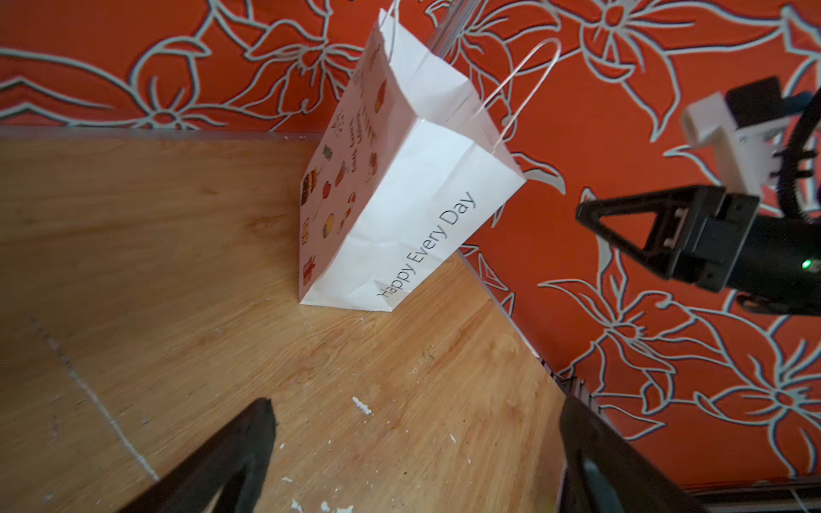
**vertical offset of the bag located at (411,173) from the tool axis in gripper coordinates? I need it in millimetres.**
28 up

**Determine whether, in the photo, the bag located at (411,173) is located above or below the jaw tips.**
Above

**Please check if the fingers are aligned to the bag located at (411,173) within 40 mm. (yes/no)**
Yes

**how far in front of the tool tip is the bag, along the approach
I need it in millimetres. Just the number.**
193

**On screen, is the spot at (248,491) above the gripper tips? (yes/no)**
No

